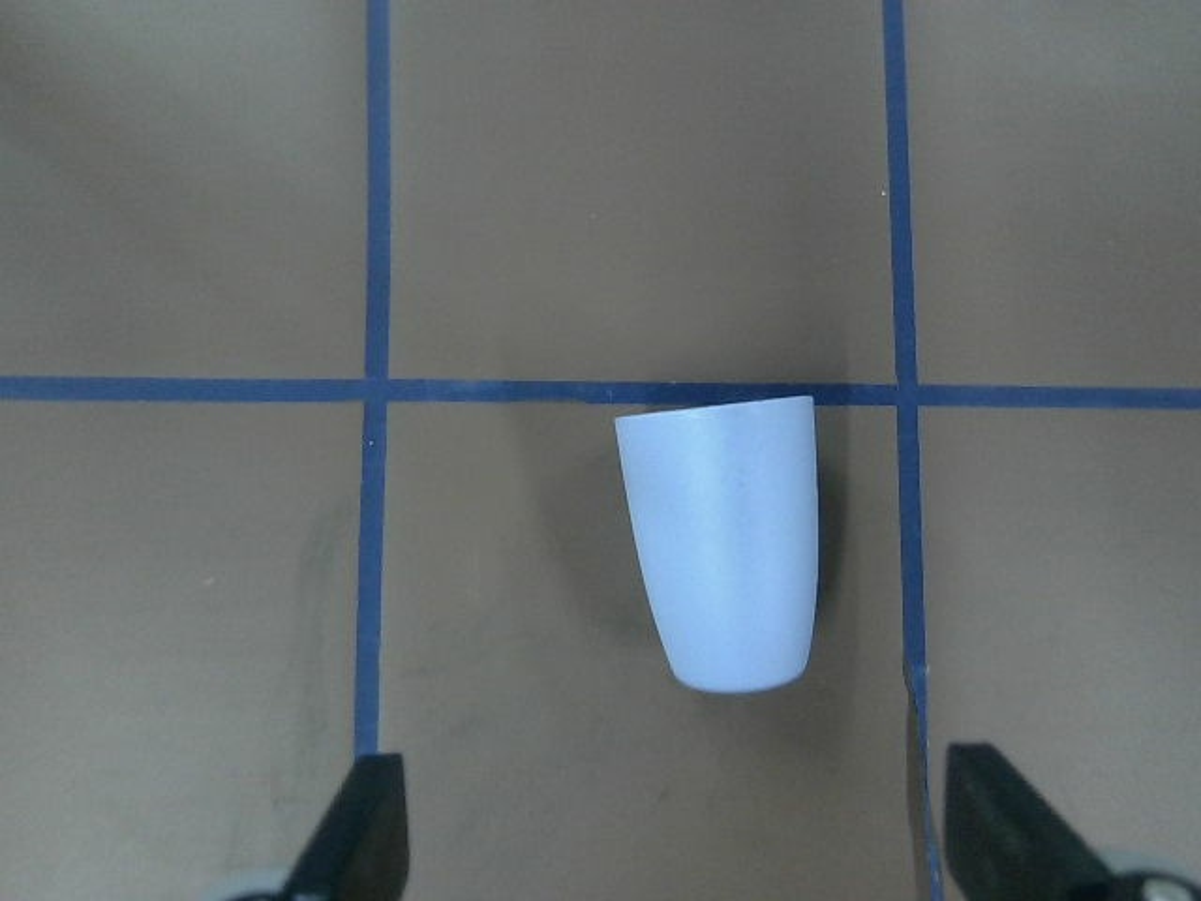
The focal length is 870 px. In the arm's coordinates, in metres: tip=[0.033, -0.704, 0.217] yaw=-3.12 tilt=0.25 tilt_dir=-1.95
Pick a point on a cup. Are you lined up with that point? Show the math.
Cup: at (719, 477)
Going straight down, the gripper lands at: (588, 652)
Offset right in the image ≈ 0.044 m
Offset up in the image ≈ 0.067 m
Image right, in the arm's axes = (cos(yaw), sin(yaw)) = (cos(-3.12), sin(-3.12)) = (-1.000, -0.022)
Image up, in the arm's axes = (-sin(yaw), cos(yaw)) = (0.022, -1.000)
Move = offset right × image right + offset up × image up = 0.044 × (-1.000, -0.022) + 0.067 × (0.022, -1.000) = (-0.043, -0.068) m
New position = tip + move = (0.033, -0.704) + (-0.043, -0.068) = (-0.010, -0.772) m
Length of the move = √((-0.043)² + (-0.068)²) = 0.080 m
Lined up (within 0.02 m)? 0.080 ≥ 0.02, so no
